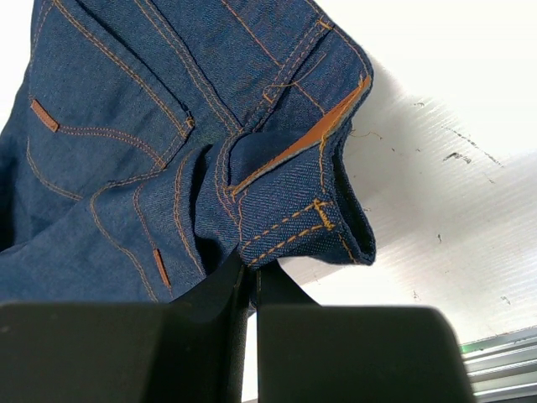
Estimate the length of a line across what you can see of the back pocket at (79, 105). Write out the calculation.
True span ≈ 13.5 cm
Endpoints: (32, 56), (145, 172)
Span in pixels = √((145 - 32)² + (172 - 56)²) = 162 px
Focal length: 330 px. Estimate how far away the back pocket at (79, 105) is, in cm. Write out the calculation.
Depth = focal length × true span / span in pixels = 330 × 13.5 / 162 = 27.5 cm
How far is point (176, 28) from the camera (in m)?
0.237
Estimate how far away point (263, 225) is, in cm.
11.4
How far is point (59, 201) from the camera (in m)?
0.330
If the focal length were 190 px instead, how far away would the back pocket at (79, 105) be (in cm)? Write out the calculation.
Depth = focal length × true span / span in pixels = 190 × 13.5 / 162 = 15.8 cm
